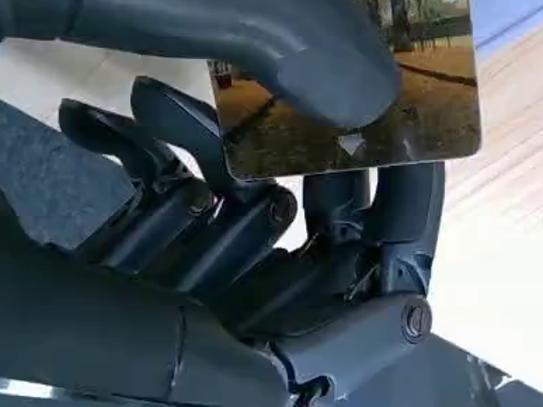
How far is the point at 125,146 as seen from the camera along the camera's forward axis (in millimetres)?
158

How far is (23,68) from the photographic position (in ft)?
0.563

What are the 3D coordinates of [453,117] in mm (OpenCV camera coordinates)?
(36, -17, 116)

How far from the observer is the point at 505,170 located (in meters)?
0.221

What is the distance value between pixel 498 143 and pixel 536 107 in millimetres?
19

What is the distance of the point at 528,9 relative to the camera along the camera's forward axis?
0.143 m

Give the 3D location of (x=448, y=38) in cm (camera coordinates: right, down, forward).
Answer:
(3.4, -3.1, 11.1)

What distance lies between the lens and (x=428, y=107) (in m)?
0.116

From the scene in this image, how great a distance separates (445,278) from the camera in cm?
27.4

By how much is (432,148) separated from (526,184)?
13.1 centimetres

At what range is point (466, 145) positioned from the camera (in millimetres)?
118

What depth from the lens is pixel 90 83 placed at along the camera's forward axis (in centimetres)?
17.8

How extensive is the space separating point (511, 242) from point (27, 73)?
0.645 ft

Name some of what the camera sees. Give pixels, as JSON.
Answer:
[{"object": "card", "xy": [358, 2]}]
